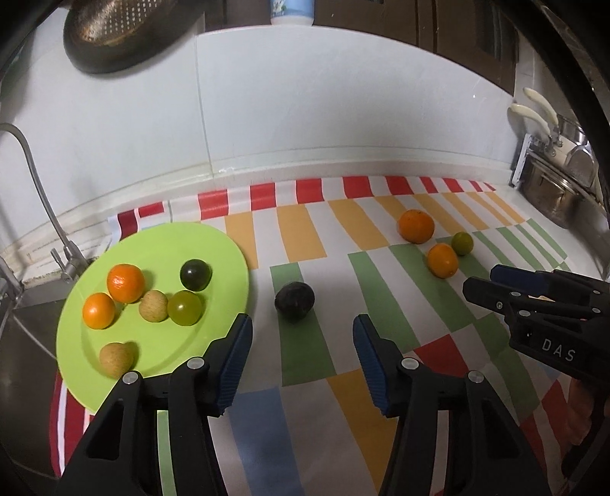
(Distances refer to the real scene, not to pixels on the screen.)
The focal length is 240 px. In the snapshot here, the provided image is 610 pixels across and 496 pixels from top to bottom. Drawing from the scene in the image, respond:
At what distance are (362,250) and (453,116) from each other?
1.128 feet

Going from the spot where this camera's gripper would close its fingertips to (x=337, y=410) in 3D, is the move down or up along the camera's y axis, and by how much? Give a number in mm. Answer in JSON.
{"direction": "down", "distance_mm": 61}

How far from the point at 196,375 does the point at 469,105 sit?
1.790 ft

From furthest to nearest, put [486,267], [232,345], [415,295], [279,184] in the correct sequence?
[279,184], [486,267], [415,295], [232,345]

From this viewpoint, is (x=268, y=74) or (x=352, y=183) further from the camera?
(x=352, y=183)

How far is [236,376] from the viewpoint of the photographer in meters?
0.09

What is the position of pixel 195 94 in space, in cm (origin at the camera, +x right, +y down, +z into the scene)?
(-13.4, -20.7, 21.8)

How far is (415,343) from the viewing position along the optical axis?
0.16 m

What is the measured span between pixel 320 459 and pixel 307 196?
0.990 ft

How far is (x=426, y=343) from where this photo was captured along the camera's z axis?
15.7 centimetres

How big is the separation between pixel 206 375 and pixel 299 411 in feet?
0.28

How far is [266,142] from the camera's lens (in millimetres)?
291

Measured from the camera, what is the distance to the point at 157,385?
65 mm

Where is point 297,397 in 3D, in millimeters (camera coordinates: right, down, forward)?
(-3, 90, 133)

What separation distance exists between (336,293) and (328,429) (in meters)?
0.11

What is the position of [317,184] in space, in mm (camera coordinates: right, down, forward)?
(22, -107, 325)

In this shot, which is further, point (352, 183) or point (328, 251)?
point (352, 183)

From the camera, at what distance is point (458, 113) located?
0.30 m

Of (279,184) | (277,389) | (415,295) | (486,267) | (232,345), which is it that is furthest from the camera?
(279,184)

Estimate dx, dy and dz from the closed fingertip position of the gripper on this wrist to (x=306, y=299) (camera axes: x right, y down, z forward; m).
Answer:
(0.003, -0.005, 0.042)

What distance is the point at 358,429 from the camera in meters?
0.12

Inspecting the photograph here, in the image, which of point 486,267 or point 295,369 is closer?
point 295,369

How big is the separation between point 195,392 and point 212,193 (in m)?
0.28

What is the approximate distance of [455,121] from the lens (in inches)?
12.43

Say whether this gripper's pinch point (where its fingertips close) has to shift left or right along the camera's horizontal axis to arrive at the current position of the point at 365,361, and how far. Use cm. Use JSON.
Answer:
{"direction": "right", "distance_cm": 2.8}

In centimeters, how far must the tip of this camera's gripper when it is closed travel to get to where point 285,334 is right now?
4.7

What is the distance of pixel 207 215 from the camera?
11.62 inches
